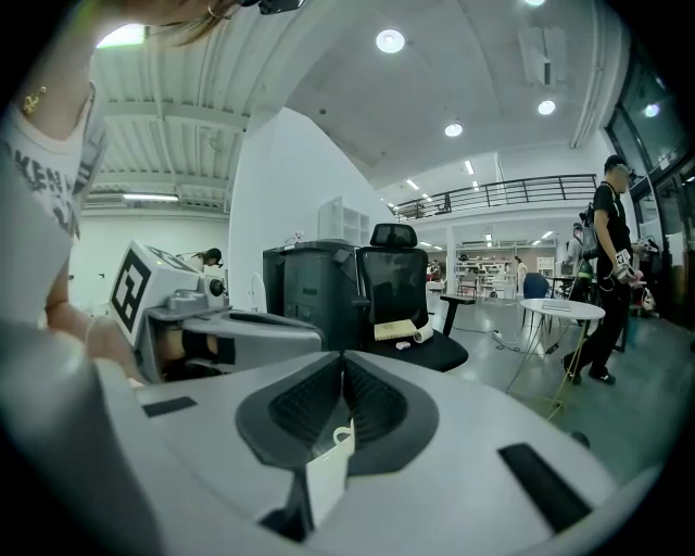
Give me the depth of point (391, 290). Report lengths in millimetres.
1102 mm

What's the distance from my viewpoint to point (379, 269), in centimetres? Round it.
114 cm

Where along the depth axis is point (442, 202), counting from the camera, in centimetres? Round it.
512 cm

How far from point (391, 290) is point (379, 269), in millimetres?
167 mm

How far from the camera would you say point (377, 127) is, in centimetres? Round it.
406 cm

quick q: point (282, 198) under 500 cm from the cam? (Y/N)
Y

